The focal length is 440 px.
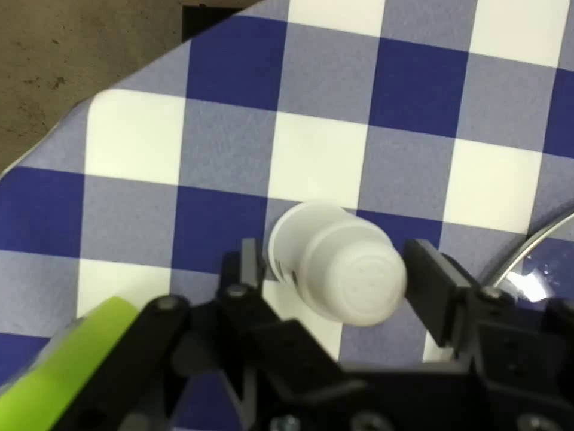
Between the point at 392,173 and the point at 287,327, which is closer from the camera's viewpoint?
the point at 287,327

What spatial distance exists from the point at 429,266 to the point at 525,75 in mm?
124

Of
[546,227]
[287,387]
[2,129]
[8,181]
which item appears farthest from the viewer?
[2,129]

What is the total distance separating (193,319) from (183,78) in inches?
4.93

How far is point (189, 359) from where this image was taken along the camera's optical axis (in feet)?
0.368

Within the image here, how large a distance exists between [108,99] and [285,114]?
0.082m

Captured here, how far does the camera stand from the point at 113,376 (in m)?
0.089

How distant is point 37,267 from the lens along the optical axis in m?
0.199

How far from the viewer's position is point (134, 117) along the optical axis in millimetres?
198

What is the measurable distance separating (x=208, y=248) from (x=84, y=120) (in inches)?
3.24

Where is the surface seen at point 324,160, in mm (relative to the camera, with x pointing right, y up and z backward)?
(17, 26, -210)

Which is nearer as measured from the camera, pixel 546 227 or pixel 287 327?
pixel 287 327

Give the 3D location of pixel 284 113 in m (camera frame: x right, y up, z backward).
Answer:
(-0.002, 0.048, -0.206)

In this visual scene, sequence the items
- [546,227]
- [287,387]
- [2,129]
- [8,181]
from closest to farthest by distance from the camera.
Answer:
[287,387]
[8,181]
[546,227]
[2,129]

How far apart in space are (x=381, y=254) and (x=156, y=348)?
84 mm

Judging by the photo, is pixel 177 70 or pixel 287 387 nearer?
pixel 287 387

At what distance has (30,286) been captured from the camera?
0.653ft

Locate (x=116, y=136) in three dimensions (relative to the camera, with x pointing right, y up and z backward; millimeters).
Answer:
(-79, 37, -197)

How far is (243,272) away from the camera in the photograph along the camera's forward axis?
0.449 ft

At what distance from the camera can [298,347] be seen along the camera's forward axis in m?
0.095

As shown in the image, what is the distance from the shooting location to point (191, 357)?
0.368 ft

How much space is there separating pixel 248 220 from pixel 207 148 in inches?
1.54

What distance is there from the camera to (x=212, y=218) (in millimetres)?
207
